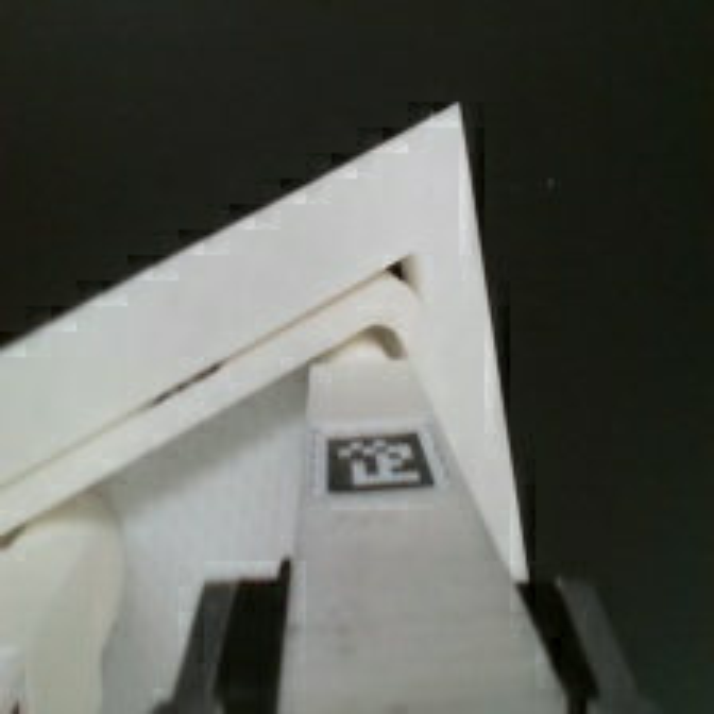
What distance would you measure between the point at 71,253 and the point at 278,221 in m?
0.074

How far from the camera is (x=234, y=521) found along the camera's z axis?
0.183m

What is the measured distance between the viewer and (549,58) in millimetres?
184

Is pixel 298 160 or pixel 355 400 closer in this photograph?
pixel 355 400

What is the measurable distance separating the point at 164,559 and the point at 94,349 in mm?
56

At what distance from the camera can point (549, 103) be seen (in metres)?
0.185

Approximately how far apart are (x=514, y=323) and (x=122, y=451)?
137 millimetres

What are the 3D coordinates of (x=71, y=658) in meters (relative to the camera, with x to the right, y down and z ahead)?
(-0.079, 0.047, 0.137)

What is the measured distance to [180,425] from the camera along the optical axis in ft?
0.492

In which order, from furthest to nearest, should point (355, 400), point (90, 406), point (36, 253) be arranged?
point (36, 253) → point (90, 406) → point (355, 400)

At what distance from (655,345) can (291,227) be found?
0.147m

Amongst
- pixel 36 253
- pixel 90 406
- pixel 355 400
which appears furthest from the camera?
pixel 36 253

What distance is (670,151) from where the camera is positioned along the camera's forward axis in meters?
0.193

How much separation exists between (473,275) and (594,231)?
0.065 metres

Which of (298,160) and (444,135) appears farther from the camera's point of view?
(298,160)

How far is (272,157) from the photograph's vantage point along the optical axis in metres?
0.174

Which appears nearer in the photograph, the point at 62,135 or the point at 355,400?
the point at 355,400

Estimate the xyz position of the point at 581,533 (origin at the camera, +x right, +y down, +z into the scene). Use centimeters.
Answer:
(8.8, 4.1, 20.3)

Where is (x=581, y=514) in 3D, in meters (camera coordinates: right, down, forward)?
(0.088, 0.037, 0.202)

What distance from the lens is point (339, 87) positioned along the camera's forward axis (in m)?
0.175

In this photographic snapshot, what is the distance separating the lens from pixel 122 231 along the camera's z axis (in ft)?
0.555

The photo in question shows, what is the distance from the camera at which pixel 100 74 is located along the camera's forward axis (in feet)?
0.538

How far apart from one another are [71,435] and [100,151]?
0.054 m
